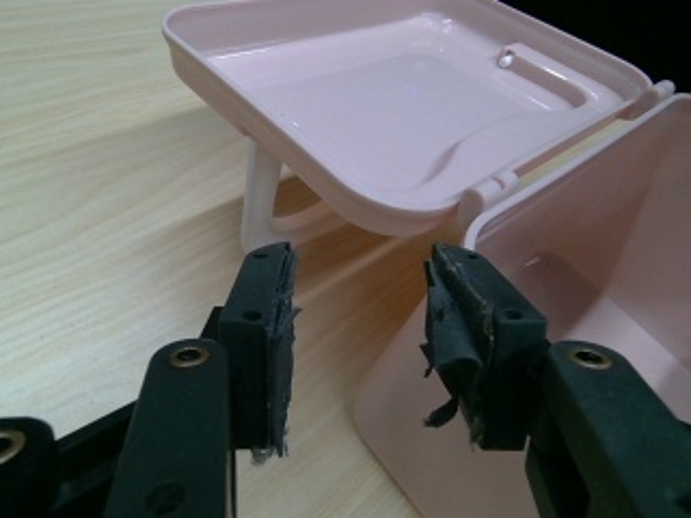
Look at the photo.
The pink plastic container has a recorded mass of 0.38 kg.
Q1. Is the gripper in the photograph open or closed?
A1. It is open.

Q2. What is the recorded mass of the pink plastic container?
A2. The recorded mass of the pink plastic container is 0.38 kg.

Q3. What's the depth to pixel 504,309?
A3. 7.9 cm

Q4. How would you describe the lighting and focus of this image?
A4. The lighting is somewhat dim and uneven, and the image is slightly soft in focus.

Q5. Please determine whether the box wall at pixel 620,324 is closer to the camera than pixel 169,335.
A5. No

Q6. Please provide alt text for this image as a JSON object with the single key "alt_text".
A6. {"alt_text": "A black two-fingered gripper in front of a pale pink plastic container with its hinged lid open, on a light wood-grain surface."}

